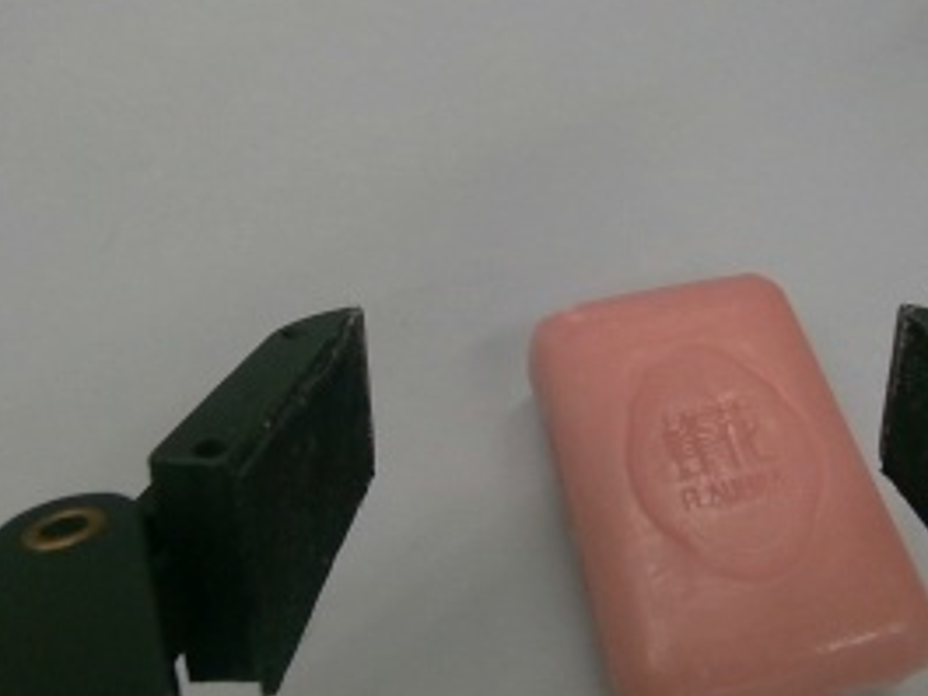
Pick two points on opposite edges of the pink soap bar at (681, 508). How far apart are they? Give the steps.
Real span ≈ 5.1 cm
Opposite edges: (575, 538), (858, 459)
Span in the image = √((858 − 575)² + (538 − 459)²) = 294 px
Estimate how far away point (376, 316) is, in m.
0.178
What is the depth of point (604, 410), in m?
0.135
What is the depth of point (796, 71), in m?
0.225
